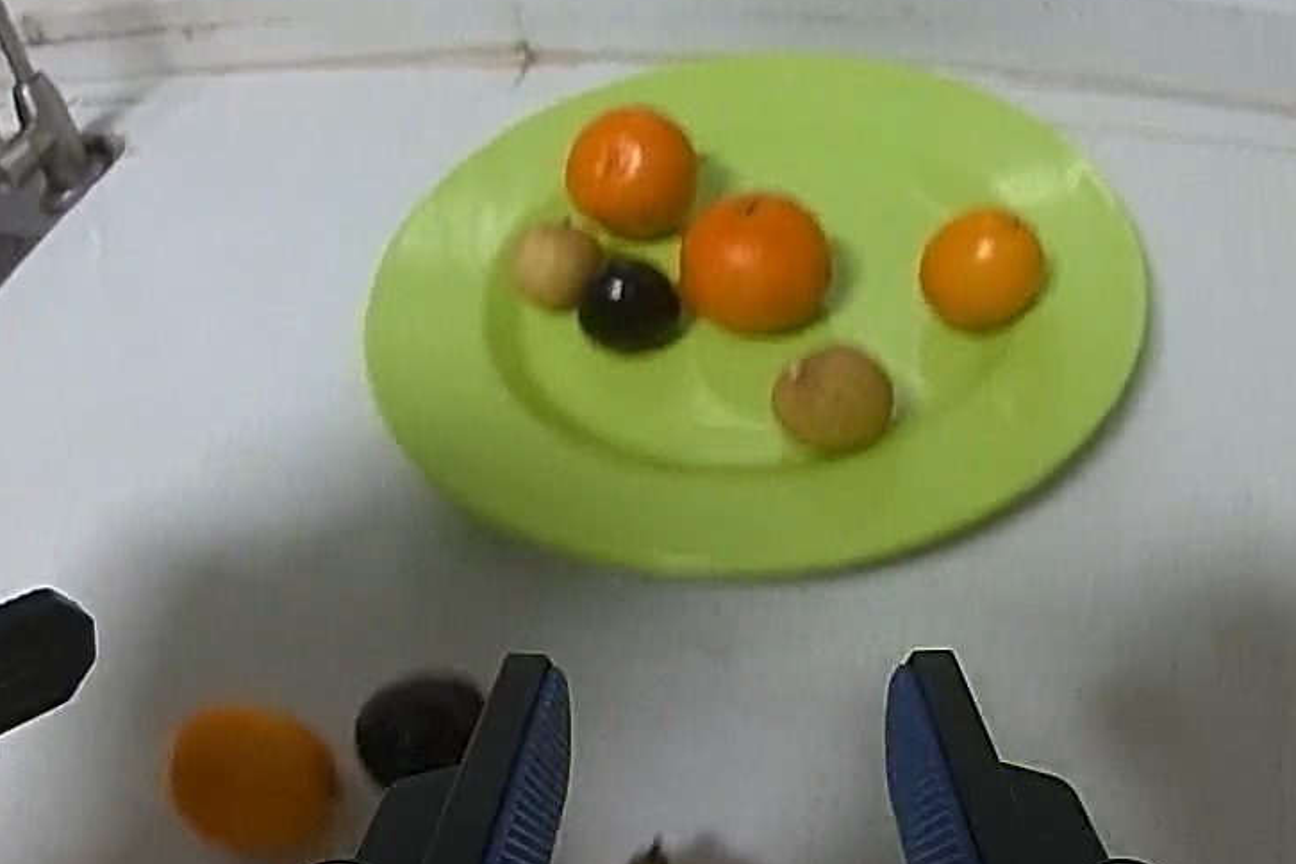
> how wide is the large orange at 756,259, more than 2 centimetres? Yes or no?
Yes.
> Taking depth into account, what's the distance between the plate at 656,459 and the large orange at 756,259?
5.7 centimetres.
